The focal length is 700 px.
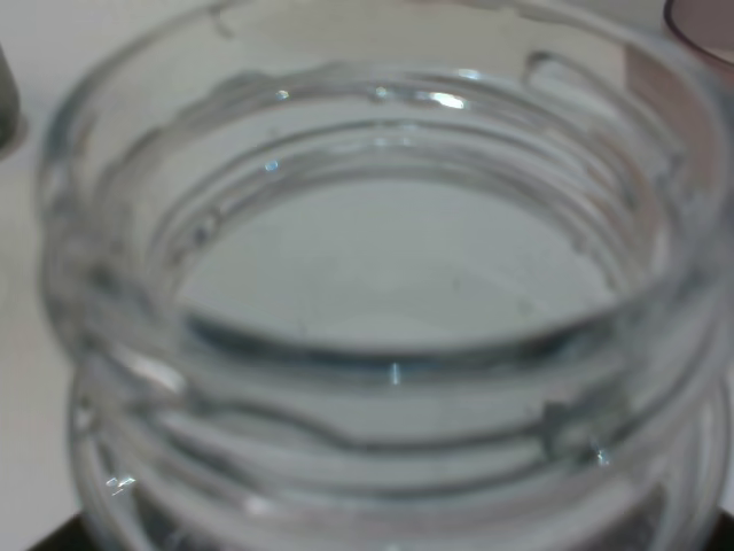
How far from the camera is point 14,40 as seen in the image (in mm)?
393

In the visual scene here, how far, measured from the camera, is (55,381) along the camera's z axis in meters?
0.231

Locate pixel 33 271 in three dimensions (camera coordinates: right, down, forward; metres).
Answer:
(-0.128, -0.002, 0.268)

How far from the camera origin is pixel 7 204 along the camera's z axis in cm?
29.7

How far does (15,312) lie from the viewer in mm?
253

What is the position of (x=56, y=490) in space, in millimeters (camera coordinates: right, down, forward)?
(-90, 62, 204)

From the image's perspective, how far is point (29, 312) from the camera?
25.3cm

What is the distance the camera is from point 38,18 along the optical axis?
1.365ft

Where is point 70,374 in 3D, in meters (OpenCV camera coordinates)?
(-0.099, 0.032, 0.233)

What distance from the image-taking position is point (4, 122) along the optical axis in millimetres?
317

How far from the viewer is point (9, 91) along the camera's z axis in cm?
31.4

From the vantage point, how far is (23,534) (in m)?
0.195

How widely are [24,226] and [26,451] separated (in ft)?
0.361
